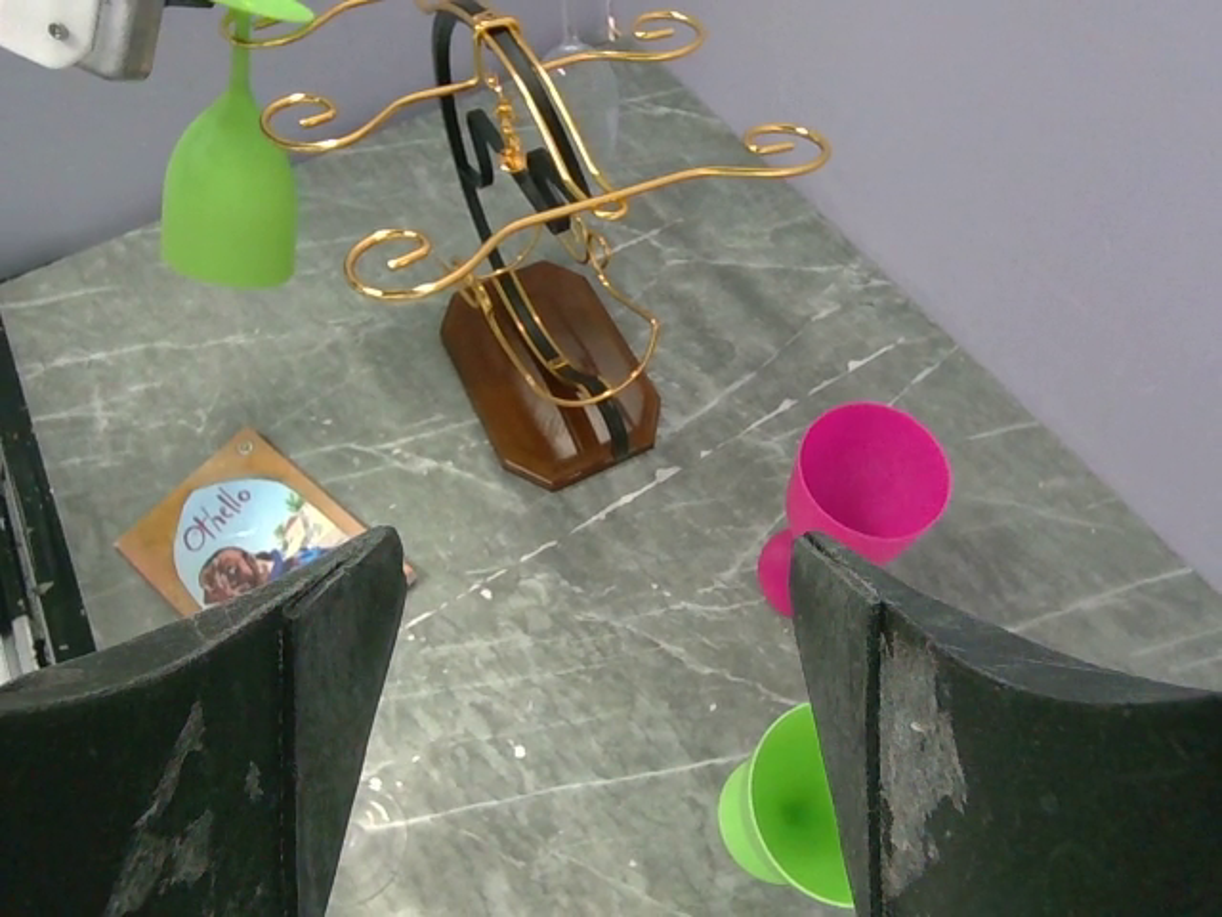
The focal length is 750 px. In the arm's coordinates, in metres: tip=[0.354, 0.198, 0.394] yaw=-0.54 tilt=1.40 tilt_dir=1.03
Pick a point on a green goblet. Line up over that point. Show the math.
Green goblet: pixel (231, 190)
Where the gripper would land: (625, 771)
Gap right in the image ≈ -0.243 m
Gap up in the image ≈ 0.308 m
Image right, in the arm's axes = (cos(yaw), sin(yaw)) = (cos(-0.54), sin(-0.54)) = (0.858, -0.514)
Image up, in the arm's axes = (-sin(yaw), cos(yaw)) = (0.514, 0.858)
Move = gap right × image right + gap up × image up = -0.243 × (0.858, -0.514) + 0.308 × (0.514, 0.858) = (-0.050, 0.389) m
Goal = tip + move = (0.354, 0.198) + (-0.050, 0.389) = (0.304, 0.587) m
Length of the move = √((-0.050)² + 0.389²) = 0.392 m
Lined up already (within 0.02 m)? 0.392 ≥ 0.02, so no
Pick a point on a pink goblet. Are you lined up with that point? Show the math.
Pink goblet: pixel (871, 472)
Where the gripper would land: (625, 771)
Gap right in the image ≈ 0.150 m
Gap up in the image ≈ 0.156 m
Image right, in the arm's axes = (cos(yaw), sin(yaw)) = (cos(-0.54), sin(-0.54)) = (0.858, -0.514)
Image up, in the arm's axes = (-sin(yaw), cos(yaw)) = (0.514, 0.858)
Move = gap right × image right + gap up × image up = 0.150 × (0.858, -0.514) + 0.156 × (0.514, 0.858) = (0.209, 0.057) m
Goal = tip + move = (0.354, 0.198) + (0.209, 0.057) = (0.563, 0.255) m
Length of the move = √(0.209² + 0.057²) = 0.217 m
Lined up (within 0.02 m)? 0.217 ≥ 0.02, so no
